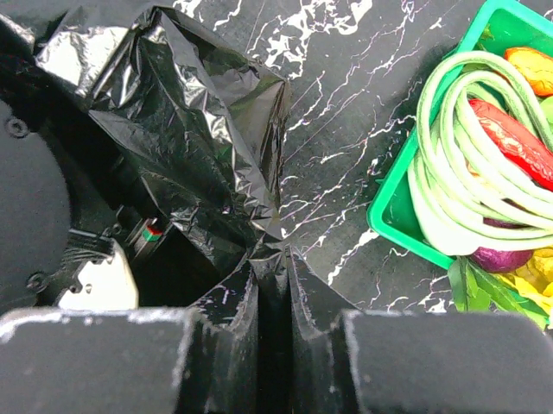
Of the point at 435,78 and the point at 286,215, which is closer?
the point at 435,78

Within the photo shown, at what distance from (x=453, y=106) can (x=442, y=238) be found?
0.121 metres

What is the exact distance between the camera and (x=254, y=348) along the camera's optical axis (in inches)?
3.39

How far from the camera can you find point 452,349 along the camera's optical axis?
0.105 ft

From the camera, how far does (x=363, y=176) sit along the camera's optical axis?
0.380 m

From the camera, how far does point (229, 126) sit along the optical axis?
0.089 m

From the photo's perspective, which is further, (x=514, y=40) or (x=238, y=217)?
(x=514, y=40)

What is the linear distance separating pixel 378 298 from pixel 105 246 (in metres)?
0.321

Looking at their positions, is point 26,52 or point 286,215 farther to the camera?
point 286,215

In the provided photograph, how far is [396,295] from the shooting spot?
0.392m

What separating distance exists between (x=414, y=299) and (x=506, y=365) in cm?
39.7

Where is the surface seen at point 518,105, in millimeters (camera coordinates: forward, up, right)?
(333, 105, 237)

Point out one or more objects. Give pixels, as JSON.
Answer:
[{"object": "film", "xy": [190, 112]}]

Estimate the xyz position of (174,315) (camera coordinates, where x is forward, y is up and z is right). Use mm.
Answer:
(35, -11, -11)

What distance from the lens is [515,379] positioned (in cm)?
3.0

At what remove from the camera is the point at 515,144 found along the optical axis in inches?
12.25

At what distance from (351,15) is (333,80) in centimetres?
7.3

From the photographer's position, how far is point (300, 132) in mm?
375
